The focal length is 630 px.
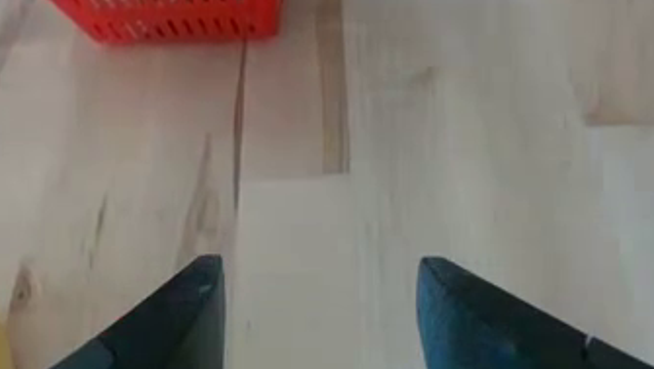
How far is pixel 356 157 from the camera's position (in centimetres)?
24.8

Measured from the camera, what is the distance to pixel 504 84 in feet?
0.84

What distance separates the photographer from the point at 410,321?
0.704 feet

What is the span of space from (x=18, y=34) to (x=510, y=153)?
9.39 inches

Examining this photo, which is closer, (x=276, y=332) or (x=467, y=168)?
(x=276, y=332)

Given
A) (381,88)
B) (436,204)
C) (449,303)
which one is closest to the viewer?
(449,303)

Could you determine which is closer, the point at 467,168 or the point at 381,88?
the point at 467,168

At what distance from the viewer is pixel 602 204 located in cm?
22.9

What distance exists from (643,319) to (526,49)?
11.4 cm

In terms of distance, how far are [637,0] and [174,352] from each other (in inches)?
10.44

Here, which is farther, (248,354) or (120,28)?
(120,28)

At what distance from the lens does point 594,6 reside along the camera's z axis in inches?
10.72

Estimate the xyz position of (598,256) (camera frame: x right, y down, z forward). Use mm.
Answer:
(90, 24, 220)

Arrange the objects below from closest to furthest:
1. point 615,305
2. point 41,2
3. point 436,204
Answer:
point 615,305, point 436,204, point 41,2

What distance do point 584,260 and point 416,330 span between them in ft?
0.20

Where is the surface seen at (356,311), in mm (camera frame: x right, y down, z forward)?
(9, 43, 218)

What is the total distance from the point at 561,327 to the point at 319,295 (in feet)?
0.47

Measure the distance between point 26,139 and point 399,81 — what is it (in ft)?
0.54

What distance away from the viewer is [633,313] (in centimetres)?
21.0

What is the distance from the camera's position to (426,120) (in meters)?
0.25

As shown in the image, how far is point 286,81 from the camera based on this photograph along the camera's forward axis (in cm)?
27.0

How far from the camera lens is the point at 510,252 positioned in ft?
0.73

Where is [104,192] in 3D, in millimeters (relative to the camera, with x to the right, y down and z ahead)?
(-91, 3, 251)
